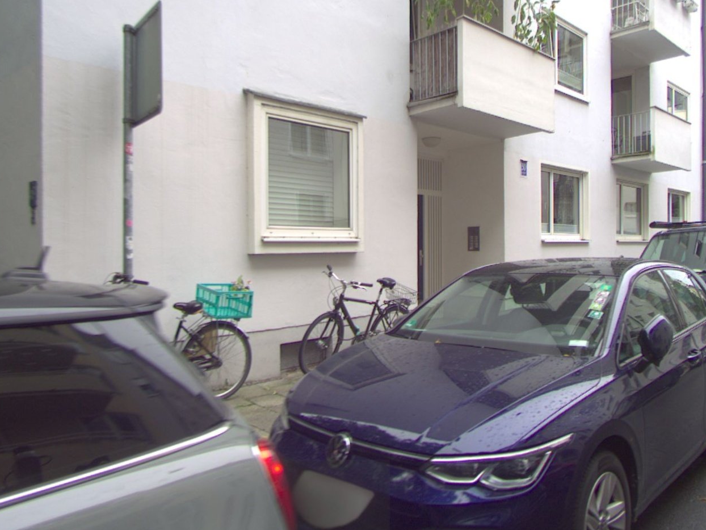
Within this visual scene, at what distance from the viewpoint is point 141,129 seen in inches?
198

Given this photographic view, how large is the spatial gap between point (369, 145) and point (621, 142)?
922 cm

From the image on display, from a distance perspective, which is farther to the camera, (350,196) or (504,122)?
(504,122)

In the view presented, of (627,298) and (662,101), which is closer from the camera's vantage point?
(627,298)

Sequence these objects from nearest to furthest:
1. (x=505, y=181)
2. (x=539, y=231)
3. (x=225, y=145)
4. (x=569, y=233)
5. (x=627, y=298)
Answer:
(x=627, y=298) → (x=225, y=145) → (x=505, y=181) → (x=539, y=231) → (x=569, y=233)

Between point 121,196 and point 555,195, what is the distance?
828 cm

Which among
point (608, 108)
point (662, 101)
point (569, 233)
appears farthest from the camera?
point (662, 101)

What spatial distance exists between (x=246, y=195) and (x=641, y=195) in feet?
38.0

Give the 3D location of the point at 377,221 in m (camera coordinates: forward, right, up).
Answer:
(7.17, 0.32, 0.54)

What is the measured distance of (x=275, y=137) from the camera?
21.0ft

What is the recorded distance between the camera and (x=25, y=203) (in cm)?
473

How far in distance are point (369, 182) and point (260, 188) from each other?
1742 mm

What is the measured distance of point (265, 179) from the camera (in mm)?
6302

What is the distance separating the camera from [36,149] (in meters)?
4.57

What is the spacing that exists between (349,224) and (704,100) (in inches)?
584

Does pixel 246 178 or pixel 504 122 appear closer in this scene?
pixel 246 178

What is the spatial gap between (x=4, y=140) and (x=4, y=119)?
19cm

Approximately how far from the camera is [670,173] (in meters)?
14.6

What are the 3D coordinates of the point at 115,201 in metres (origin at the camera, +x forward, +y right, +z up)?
(4.88, -2.08, 0.53)

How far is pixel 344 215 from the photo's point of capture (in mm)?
6962

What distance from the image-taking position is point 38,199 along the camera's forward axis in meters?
4.48

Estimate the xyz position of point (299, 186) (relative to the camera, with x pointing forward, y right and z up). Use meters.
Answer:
(6.64, -0.64, 0.90)

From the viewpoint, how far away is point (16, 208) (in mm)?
4871
